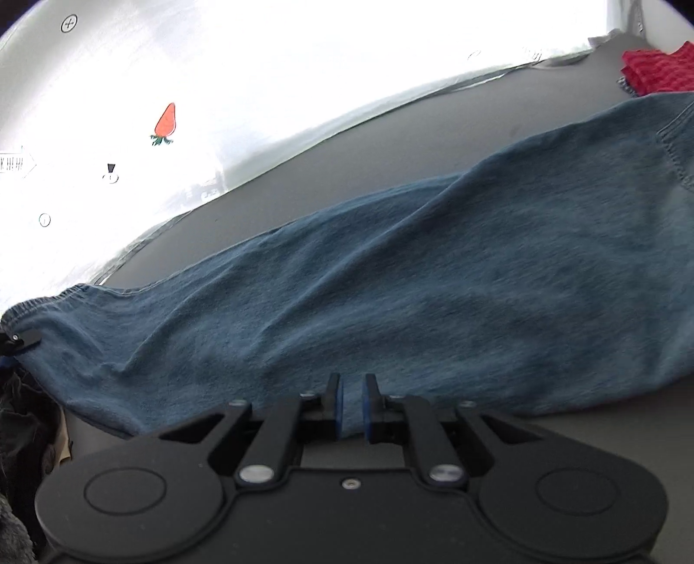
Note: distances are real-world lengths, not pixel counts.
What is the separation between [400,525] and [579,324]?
155mm

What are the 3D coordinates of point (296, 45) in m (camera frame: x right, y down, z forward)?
(-0.072, -0.311, 0.297)

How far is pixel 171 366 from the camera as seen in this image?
0.255 metres

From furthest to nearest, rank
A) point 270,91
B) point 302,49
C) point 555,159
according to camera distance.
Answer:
1. point 270,91
2. point 302,49
3. point 555,159

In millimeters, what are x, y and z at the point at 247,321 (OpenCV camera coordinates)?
(-87, 17, 252)

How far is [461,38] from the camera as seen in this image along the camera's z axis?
0.336 m

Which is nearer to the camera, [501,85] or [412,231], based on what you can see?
[412,231]

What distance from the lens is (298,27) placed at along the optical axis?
0.276 metres

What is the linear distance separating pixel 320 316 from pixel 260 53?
1.081 feet

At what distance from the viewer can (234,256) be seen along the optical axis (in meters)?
0.306

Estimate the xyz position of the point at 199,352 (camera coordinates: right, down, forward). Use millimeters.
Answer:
(-133, 44, 251)

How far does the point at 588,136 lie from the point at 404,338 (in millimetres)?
243

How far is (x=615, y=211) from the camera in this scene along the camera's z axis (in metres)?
0.170

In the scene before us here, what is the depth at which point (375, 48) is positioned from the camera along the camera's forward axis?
12.98 inches

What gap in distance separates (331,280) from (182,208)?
374mm

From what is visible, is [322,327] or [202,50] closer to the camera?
[322,327]

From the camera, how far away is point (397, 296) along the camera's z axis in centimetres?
20.6

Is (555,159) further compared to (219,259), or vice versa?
(219,259)

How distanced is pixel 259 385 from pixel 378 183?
0.774 ft

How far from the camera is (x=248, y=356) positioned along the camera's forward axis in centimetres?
22.4

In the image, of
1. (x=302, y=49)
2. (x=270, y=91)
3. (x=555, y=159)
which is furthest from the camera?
(x=270, y=91)

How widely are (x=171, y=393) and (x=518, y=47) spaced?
673 millimetres

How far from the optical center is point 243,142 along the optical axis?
403mm
